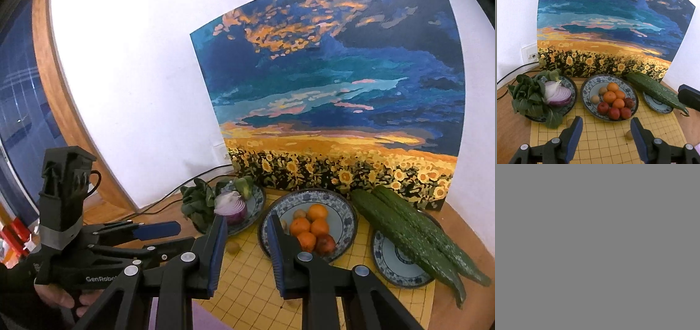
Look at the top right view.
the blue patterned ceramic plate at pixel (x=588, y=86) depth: 0.343 m.
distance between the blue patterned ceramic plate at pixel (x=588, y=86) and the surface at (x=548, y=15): 0.244 m.
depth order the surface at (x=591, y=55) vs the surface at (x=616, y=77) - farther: The surface at (x=616, y=77).
